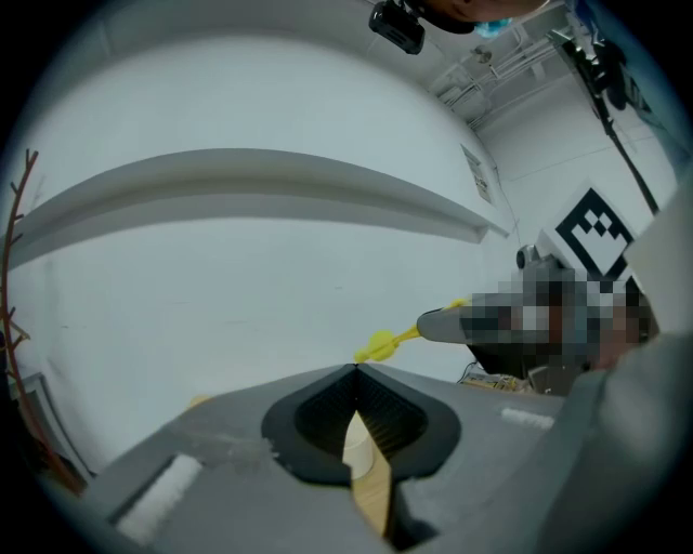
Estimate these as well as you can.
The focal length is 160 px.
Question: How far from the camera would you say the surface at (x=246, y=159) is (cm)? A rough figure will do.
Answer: 38 cm

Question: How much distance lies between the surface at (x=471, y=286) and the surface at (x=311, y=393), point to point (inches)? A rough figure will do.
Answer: 54 in

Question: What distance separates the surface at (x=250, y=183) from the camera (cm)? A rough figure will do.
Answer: 47 cm

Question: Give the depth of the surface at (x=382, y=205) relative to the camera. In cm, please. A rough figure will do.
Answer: 72 cm

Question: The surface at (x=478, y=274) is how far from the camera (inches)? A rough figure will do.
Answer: 45 in

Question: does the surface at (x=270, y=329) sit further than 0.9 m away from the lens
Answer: no

